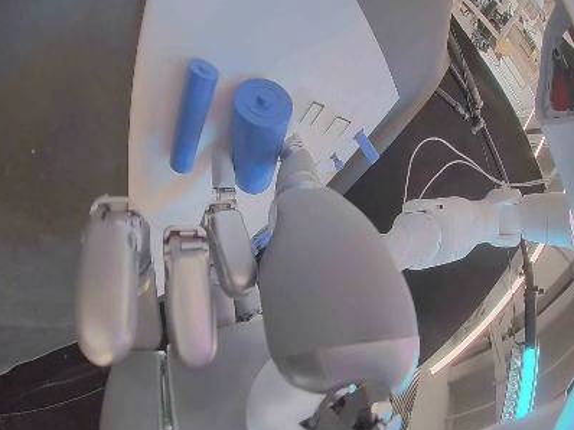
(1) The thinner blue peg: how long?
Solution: About 49 mm.
